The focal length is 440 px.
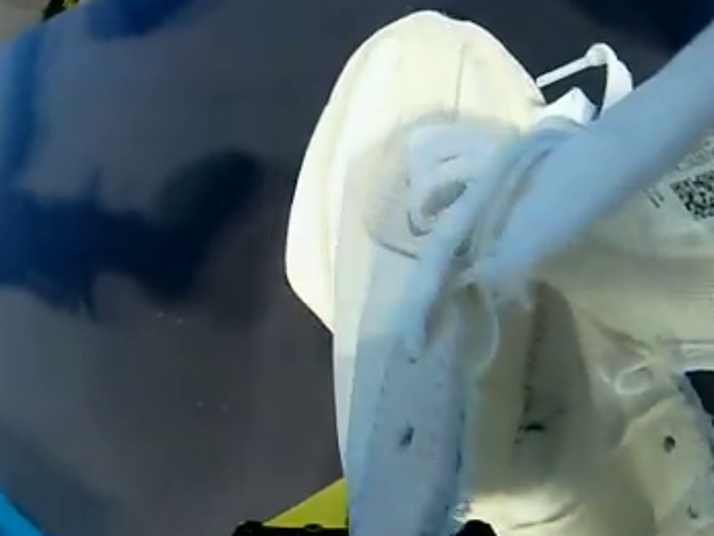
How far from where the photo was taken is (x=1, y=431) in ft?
1.328

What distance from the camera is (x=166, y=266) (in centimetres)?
29.7

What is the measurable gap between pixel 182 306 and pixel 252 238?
0.246 ft

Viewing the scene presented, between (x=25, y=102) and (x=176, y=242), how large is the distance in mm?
333

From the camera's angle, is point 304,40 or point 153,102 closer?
point 304,40

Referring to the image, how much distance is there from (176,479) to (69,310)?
18.3 cm

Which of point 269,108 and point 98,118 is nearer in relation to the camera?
point 269,108

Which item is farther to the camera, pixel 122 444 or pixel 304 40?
pixel 122 444

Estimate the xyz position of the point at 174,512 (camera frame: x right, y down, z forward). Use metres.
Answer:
(-0.156, 0.201, 0.302)

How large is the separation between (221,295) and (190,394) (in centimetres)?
7.9

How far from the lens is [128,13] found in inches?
12.74

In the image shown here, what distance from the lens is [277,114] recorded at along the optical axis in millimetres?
270

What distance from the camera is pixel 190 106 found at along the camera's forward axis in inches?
11.53

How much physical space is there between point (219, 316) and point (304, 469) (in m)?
0.116

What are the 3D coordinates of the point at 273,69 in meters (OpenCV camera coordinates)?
(-0.057, -0.136, 0.272)

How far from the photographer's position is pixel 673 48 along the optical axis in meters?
0.191

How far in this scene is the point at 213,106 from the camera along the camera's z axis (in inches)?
11.27

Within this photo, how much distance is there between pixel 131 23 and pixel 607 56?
0.387 m

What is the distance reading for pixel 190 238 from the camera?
0.290 meters

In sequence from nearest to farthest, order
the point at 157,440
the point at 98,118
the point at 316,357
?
the point at 316,357 < the point at 157,440 < the point at 98,118

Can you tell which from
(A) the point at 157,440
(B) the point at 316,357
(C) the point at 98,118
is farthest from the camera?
(C) the point at 98,118

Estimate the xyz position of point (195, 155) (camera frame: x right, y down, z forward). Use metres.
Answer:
(-0.115, -0.082, 0.290)

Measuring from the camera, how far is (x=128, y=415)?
0.314 metres
